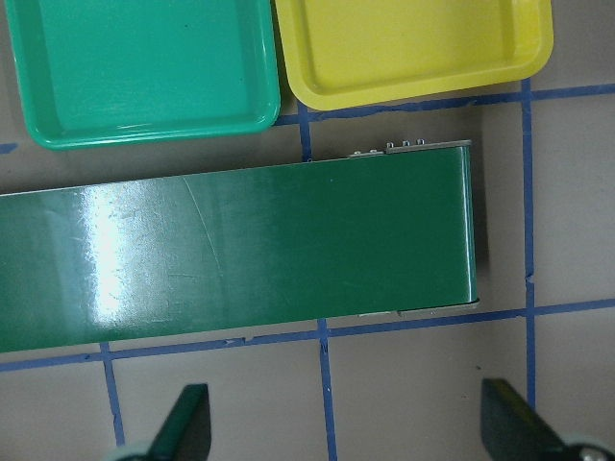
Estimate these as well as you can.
Could you estimate how far the spot at x=405, y=398 is from the camera in centimeters?
52.2

What is the true 3D distance from the spot at x=75, y=255 to the spot at x=258, y=206 in centimeters?
17.7

depth of the spot at x=258, y=206
[centimeters]
41.2

what is distance between the spot at x=405, y=398 and the spot at x=180, y=387
[centimeters]
26.1

In terms of depth, which comes first from the camera: the spot at x=537, y=392 or the spot at x=75, y=255?
spot at x=75, y=255

Where along the depth axis is the spot at x=180, y=387, counting from the camera in centimeters?
51.1

The spot at x=281, y=245 to the spot at x=537, y=392, how far in centimeters?
36.2

What's the distance to the spot at x=110, y=152 from the camera position in centimeters?
46.8

